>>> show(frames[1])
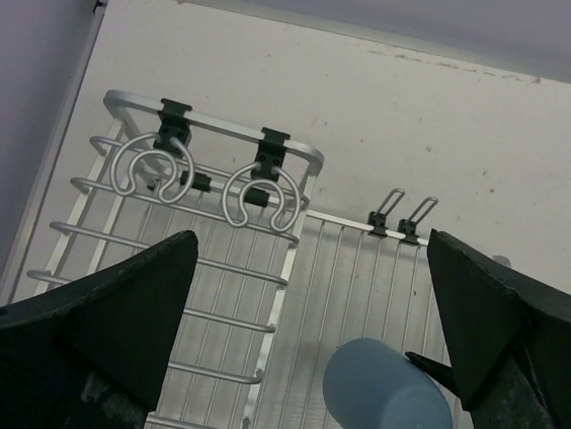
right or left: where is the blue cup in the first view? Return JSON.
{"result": "right"}
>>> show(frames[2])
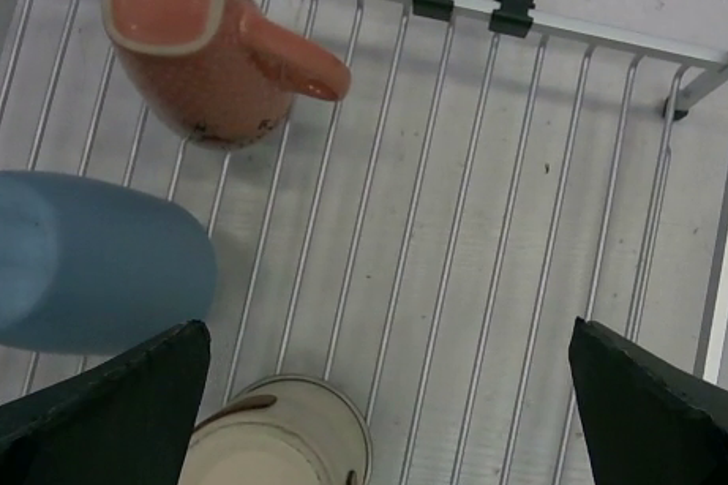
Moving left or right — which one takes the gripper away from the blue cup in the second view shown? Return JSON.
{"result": "right"}
